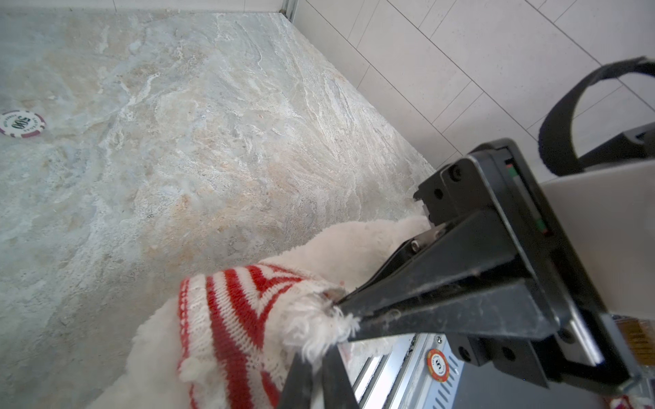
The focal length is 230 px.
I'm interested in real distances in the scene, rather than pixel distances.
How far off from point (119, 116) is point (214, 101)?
14.5 centimetres

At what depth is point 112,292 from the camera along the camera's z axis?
0.789 feet

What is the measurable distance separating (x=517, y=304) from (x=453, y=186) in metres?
0.05

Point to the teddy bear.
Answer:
(354, 247)

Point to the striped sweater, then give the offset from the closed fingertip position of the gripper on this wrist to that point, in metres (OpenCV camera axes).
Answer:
[241, 312], offset (-0.034, -0.010, 0.012)

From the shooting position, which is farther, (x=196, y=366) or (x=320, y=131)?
(x=320, y=131)

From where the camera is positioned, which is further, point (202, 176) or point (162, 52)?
point (162, 52)

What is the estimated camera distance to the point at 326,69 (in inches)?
24.98

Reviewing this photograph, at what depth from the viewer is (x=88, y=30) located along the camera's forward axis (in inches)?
15.14

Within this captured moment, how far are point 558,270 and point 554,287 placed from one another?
0.47 inches

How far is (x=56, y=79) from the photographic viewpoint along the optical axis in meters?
0.32

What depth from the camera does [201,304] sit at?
11.2 centimetres

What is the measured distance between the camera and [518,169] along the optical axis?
9.9 cm

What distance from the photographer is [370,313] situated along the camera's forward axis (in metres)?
0.09

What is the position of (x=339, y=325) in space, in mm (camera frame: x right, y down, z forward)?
(9, 39, 89)

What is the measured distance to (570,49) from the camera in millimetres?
427

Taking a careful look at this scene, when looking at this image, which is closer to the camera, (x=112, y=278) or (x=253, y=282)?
(x=253, y=282)

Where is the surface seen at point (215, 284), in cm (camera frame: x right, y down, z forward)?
(-5.3, 3.3, 12.2)

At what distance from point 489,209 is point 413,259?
0.04 m
